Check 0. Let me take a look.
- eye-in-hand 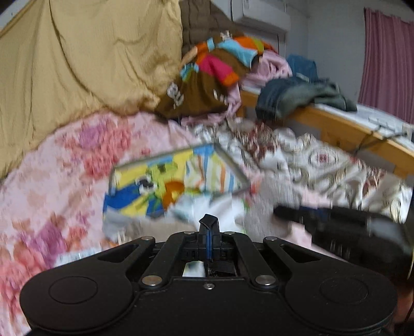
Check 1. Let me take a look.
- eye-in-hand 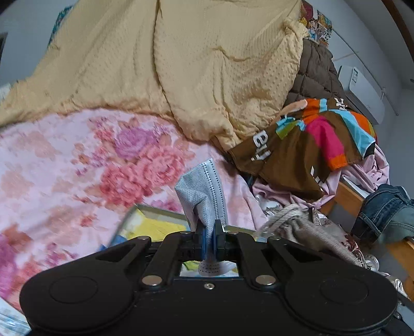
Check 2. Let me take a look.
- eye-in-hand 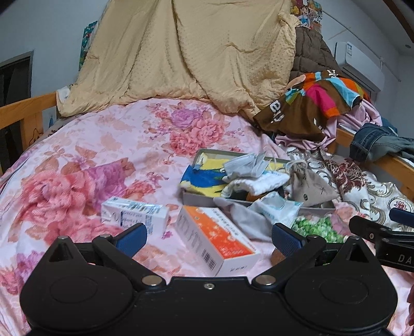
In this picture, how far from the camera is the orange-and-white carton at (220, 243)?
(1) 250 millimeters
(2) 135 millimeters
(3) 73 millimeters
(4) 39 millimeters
(1) 250 millimeters
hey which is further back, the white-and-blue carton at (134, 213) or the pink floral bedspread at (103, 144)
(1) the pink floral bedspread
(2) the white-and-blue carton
(1) the pink floral bedspread
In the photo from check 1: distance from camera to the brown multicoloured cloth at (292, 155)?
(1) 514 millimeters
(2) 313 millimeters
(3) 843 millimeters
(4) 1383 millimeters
(1) 514 millimeters
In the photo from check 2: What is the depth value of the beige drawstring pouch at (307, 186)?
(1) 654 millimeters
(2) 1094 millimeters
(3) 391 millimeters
(3) 391 millimeters
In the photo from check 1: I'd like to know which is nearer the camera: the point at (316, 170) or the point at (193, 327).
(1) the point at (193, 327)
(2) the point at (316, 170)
(1) the point at (193, 327)
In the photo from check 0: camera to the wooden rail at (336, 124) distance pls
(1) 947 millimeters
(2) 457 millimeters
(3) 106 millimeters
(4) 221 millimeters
(2) 457 millimeters
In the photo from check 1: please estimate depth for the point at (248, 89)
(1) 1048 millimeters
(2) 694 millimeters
(2) 694 millimeters
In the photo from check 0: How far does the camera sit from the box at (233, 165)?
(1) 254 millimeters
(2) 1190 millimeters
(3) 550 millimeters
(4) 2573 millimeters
(3) 550 millimeters
